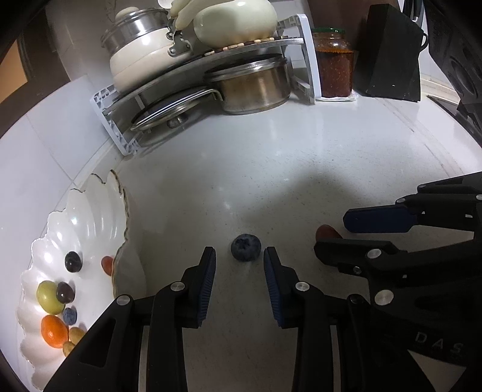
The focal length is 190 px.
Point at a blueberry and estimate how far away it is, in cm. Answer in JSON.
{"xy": [245, 247], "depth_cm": 13.2}
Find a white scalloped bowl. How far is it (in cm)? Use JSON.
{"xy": [99, 211], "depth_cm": 18.6}
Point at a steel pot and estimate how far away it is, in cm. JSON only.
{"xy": [253, 87], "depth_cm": 26.9}
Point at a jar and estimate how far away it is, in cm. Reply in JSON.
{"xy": [334, 66], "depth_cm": 22.7}
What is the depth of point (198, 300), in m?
0.072
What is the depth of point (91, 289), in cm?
14.8
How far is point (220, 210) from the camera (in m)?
0.180
